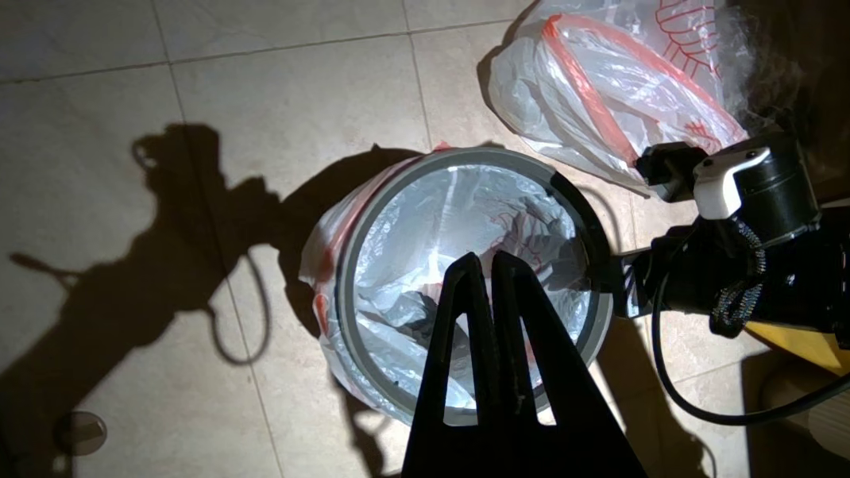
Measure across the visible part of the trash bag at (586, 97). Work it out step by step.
Real size ≈ 29.1 cm
Endpoints: (490, 97), (724, 97)
Apparent size = 724 - 490 = 234 px
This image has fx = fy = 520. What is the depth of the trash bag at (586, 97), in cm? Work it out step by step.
Distance from the camera = focal length * real size / apparent size = 520 * 29.1 / 234 = 64.7 cm
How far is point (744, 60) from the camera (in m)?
0.711
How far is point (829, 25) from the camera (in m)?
0.705
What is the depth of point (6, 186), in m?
0.603
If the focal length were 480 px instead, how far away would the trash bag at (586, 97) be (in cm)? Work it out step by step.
Distance from the camera = focal length * real size / apparent size = 480 * 29.1 / 234 = 59.7 cm
